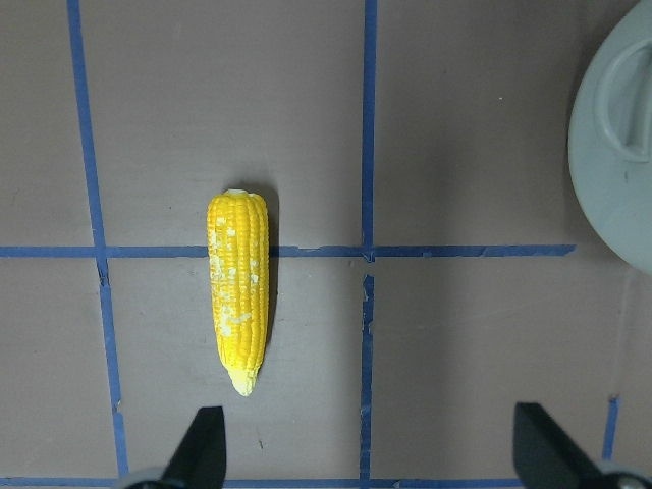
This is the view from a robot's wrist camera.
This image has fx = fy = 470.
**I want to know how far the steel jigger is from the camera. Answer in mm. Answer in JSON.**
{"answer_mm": null}

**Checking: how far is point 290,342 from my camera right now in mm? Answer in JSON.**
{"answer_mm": 445}

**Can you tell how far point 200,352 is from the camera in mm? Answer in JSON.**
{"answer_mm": 448}

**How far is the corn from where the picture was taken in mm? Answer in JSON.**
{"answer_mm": 392}

